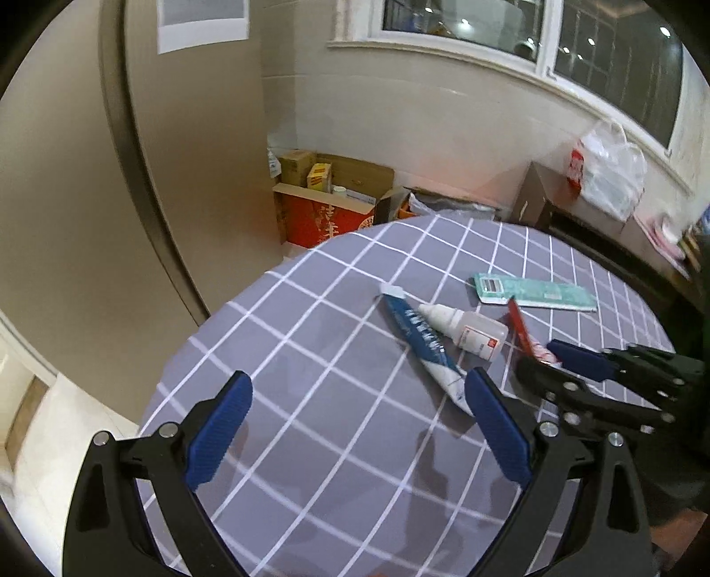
Comparing how far the point at (459, 448) and the point at (531, 248) are from the camera, the nearer is the point at (459, 448).
Seen from the camera, the point at (328, 73) lies further off than the point at (493, 388) by about 75.5 cm.
The z-distance from the camera to the point at (321, 142) is 110.8 cm.
Out of the point at (509, 291) and the point at (455, 229), the one further from the camera is the point at (455, 229).
The point at (321, 142) and the point at (531, 248) sit about 113.6 cm from each other.
